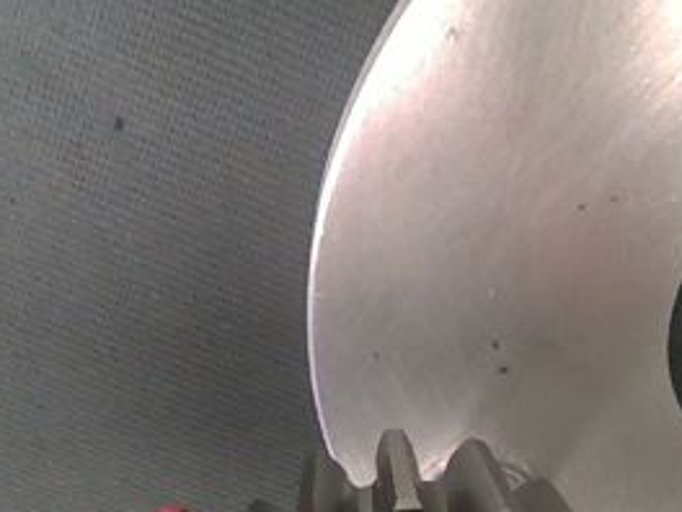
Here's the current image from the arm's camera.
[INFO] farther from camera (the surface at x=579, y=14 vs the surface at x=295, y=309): surface at x=295, y=309
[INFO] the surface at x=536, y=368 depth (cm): 11.9
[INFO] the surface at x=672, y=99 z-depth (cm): 10.7
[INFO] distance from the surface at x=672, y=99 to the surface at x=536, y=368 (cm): 3.4
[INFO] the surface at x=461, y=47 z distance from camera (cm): 10.4
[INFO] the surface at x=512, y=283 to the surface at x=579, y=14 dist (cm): 3.0
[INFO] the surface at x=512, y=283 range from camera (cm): 11.5
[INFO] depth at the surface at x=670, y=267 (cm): 11.4
